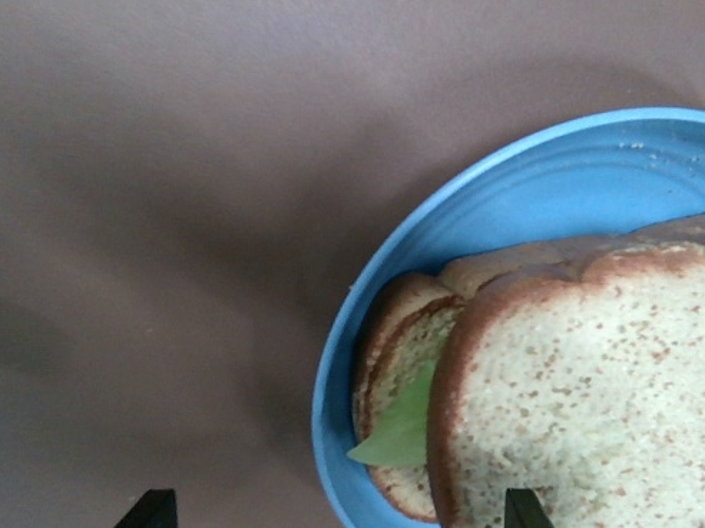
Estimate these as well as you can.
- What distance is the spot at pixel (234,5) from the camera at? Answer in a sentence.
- It's about 6.0 in away.
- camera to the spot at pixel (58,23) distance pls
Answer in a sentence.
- I'd say 5.8 in.
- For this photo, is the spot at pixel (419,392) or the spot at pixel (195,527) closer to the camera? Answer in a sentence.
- The spot at pixel (419,392) is closer.
